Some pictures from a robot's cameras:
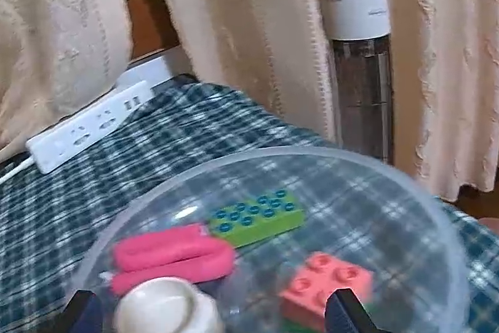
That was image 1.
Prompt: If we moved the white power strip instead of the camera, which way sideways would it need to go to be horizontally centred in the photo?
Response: Right.

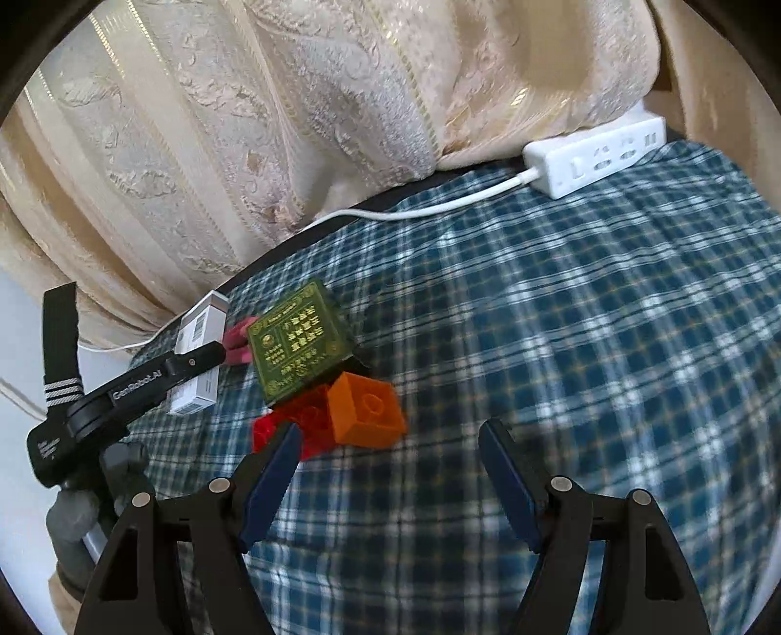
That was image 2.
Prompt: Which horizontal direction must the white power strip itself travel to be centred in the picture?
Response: Left.

